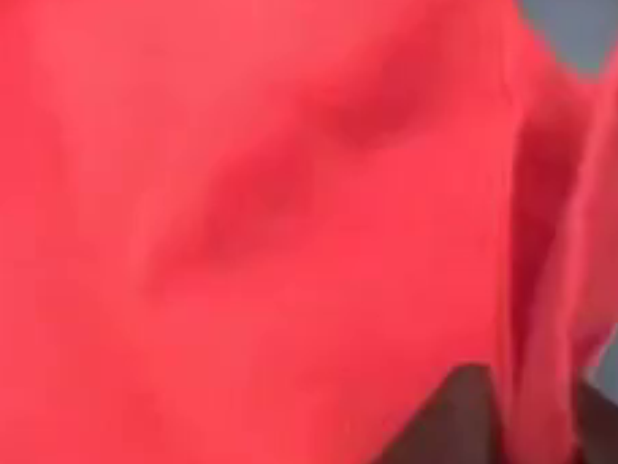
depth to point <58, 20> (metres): 0.190
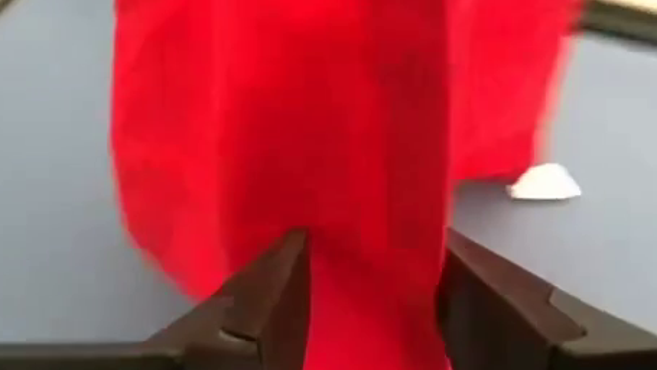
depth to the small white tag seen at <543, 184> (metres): 0.343
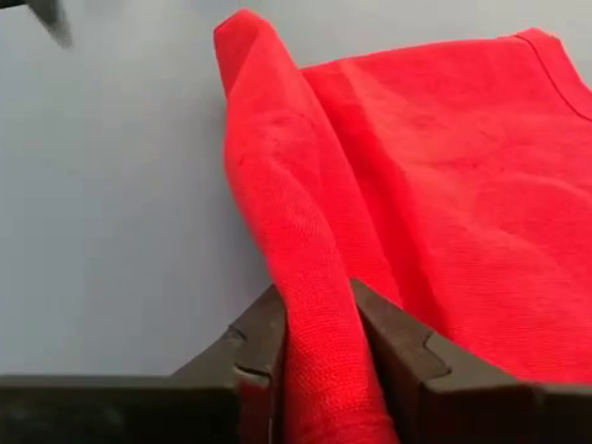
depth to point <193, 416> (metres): 0.036
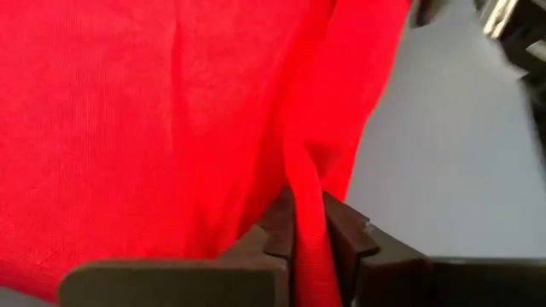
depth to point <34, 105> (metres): 0.116
